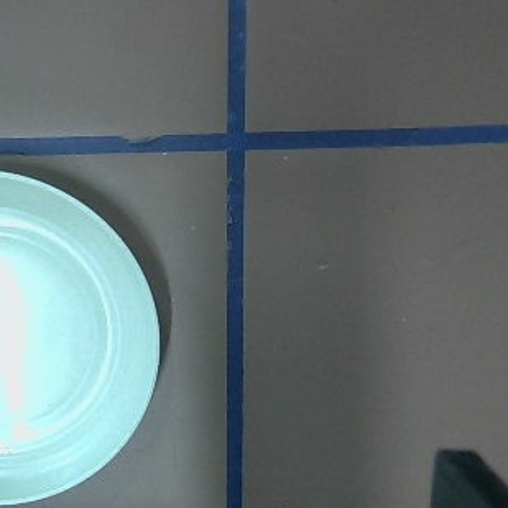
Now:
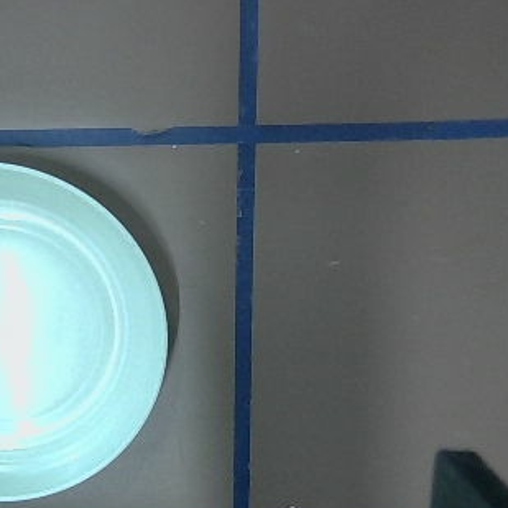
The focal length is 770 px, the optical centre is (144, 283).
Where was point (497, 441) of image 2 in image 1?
[486, 442]
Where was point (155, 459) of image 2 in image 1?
[148, 462]
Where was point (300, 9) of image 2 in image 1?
[287, 18]
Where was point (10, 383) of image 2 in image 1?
[5, 388]
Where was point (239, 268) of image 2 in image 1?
[229, 273]
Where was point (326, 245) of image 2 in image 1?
[315, 250]
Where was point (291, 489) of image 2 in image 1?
[284, 491]
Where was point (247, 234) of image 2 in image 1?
[237, 239]
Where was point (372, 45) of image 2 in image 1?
[358, 53]
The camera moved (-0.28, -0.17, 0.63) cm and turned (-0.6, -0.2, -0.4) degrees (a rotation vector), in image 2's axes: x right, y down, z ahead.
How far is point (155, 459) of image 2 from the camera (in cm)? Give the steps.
In image 1: (148, 462)
Lens distortion: small
With the camera's turn undone = (148, 462) rotated by (0.6, 0.2, 0.4) degrees = (149, 454)
Shift in x = 149 - 155 = -6 px, too small to triangulate
Depth ≈ 47.5 cm
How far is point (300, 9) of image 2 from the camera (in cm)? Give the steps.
In image 1: (287, 18)
Lens distortion: small
With the camera's turn undone = (287, 18) rotated by (0.6, 0.2, 0.4) degrees = (292, 10)
Shift in x = 292 - 300 = -8 px, too small to triangulate
Depth ≈ 41.1 cm
